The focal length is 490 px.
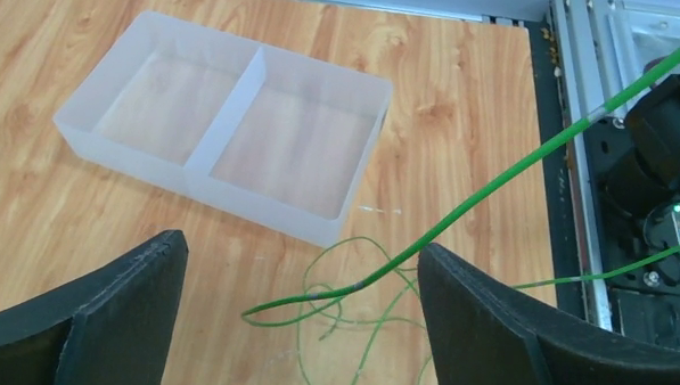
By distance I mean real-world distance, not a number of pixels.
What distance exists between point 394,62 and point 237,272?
1.033 ft

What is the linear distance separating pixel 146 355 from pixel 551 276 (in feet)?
1.407

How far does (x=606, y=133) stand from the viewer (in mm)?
547

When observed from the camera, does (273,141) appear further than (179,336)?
Yes

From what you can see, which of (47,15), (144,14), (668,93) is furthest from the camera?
(47,15)

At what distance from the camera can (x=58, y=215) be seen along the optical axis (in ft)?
1.489

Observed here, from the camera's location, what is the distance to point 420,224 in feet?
1.583

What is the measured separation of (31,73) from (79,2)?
126mm

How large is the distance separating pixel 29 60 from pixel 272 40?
0.289m

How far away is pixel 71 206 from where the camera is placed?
46.0cm

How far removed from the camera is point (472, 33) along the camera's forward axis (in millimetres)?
625

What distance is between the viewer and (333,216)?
1.568 feet

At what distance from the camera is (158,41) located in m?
0.553

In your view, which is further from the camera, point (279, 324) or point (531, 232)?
point (531, 232)

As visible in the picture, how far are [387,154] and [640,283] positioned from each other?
259 millimetres

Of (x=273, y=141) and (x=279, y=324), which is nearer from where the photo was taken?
(x=279, y=324)

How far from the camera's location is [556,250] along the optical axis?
486 millimetres

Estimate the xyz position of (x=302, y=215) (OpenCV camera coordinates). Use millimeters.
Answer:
(-33, 20, 420)

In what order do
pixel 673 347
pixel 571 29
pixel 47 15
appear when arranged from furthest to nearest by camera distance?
pixel 571 29, pixel 47 15, pixel 673 347

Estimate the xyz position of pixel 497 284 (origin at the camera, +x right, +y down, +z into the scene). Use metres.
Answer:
(0.034, 0.020, 0.110)

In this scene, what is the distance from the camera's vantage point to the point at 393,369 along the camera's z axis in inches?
16.20

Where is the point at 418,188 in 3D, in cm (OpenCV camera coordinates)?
(7.8, -0.4, 50.4)

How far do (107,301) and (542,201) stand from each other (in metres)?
0.484
